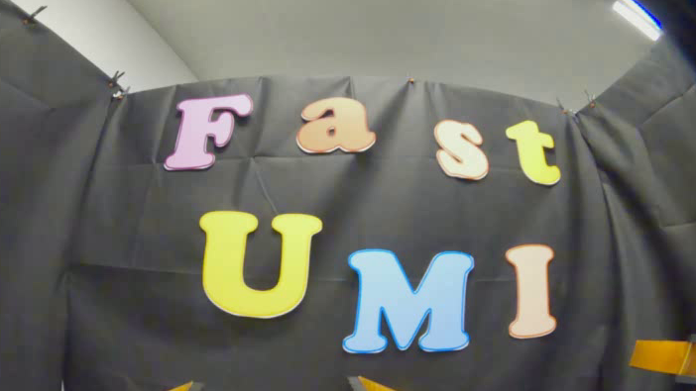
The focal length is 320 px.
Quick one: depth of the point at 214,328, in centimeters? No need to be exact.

74

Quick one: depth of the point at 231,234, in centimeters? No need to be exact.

85

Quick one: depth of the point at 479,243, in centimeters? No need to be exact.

87

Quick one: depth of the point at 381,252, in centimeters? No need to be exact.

84

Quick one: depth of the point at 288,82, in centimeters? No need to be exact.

111

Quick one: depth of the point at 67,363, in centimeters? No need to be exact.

61

